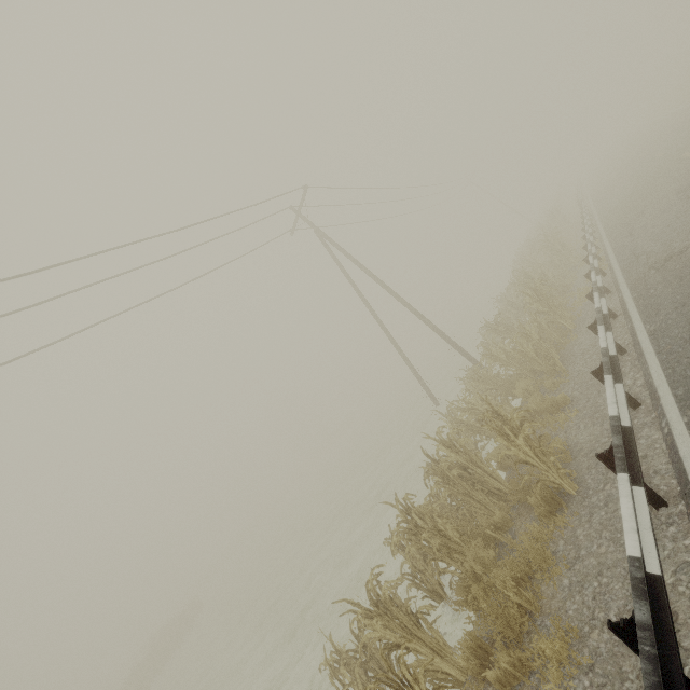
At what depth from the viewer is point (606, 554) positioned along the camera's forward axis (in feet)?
13.7

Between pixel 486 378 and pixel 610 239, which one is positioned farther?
pixel 610 239

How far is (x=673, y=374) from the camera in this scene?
527 centimetres

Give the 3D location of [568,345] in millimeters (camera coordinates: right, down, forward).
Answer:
(6363, 15, 9812)

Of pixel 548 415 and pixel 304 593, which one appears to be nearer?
pixel 548 415

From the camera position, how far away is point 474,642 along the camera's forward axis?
4.44 meters

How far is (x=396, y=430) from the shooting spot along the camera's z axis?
2609 centimetres

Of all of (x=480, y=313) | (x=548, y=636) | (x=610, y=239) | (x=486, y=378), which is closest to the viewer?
(x=548, y=636)

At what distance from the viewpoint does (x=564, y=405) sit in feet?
24.7

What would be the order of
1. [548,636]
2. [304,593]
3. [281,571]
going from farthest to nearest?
1. [281,571]
2. [304,593]
3. [548,636]

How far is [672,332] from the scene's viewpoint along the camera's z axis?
238 inches

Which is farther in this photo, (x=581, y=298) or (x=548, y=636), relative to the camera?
(x=581, y=298)

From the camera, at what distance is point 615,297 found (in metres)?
9.57

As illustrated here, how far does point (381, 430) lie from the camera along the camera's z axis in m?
32.7

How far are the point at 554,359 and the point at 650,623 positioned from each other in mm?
7595

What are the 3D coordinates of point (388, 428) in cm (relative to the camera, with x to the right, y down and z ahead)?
(379, 725, 2995)
